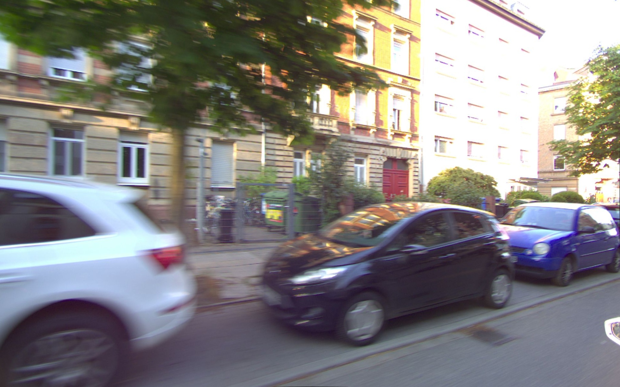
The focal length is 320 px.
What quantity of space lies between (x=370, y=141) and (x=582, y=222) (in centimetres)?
1279

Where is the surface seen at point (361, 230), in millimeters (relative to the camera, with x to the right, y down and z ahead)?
(660, 447, 4294)

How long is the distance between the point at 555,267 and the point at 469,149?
20.7 m

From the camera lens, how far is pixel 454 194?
46.8ft

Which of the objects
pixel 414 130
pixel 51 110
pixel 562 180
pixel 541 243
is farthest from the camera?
pixel 562 180

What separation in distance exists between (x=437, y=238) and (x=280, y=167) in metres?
12.4

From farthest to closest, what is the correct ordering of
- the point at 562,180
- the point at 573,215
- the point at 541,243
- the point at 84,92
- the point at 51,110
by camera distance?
the point at 562,180
the point at 51,110
the point at 573,215
the point at 541,243
the point at 84,92

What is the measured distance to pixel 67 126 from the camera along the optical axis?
1190 centimetres

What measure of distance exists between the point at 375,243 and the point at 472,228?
1938mm

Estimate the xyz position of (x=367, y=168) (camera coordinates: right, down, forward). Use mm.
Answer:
(3327, -1595, 19167)

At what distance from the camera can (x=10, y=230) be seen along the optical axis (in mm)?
2124

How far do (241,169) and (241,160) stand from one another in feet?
1.48

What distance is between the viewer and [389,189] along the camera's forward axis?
20.5 metres

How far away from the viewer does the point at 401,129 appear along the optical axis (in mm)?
20232

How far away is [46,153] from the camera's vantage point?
1160 centimetres

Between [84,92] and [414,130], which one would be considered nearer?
[84,92]

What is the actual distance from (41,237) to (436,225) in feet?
13.7

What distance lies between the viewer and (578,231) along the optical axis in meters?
6.04

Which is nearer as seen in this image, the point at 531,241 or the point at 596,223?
the point at 531,241

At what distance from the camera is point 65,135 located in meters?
14.6

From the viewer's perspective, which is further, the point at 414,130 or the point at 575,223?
the point at 414,130

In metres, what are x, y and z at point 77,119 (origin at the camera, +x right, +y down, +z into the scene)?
(-8.76, -2.74, 11.82)

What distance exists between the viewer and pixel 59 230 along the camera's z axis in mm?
2281
